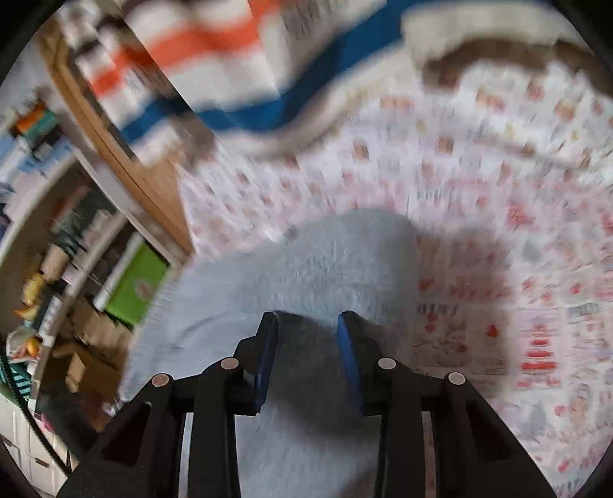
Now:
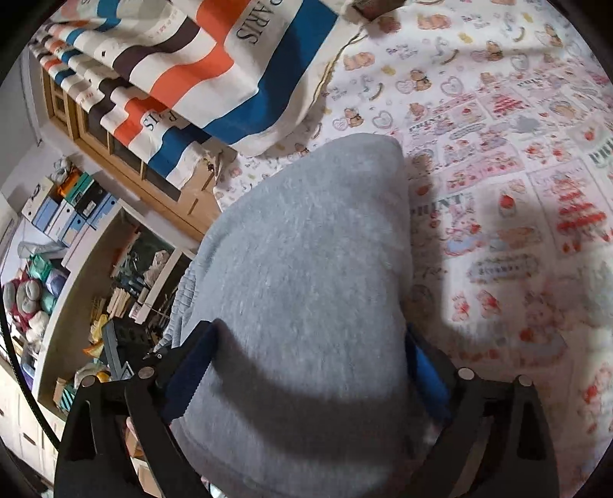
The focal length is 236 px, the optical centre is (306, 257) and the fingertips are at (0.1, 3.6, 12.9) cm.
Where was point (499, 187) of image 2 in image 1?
[491, 314]
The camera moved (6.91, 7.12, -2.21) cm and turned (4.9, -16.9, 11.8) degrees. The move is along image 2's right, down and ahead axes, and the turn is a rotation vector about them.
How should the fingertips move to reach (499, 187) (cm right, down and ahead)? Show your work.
Same point in image 1: (491, 314)
Lens distortion: too large to triangulate
Depth by eye ≈ 11.9 cm
Right of the camera ≈ 13.6 cm
Down from the camera ≈ -5.0 cm
From the fingertips = (right, down, depth) − fingertips = (13.6, -5.0, 11.9) − (0.1, 3.6, 12.9) = (13.5, -8.6, -1.0) cm
Between the fingers? no
